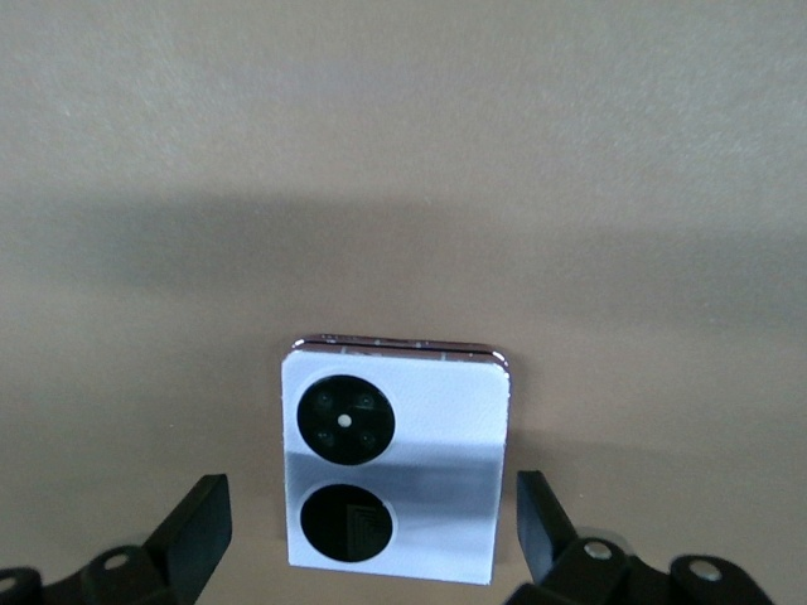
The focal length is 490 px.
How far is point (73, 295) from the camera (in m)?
0.17
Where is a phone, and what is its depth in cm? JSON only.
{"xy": [396, 422], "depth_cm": 15.1}
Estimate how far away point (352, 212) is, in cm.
15.4
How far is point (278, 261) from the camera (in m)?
0.16
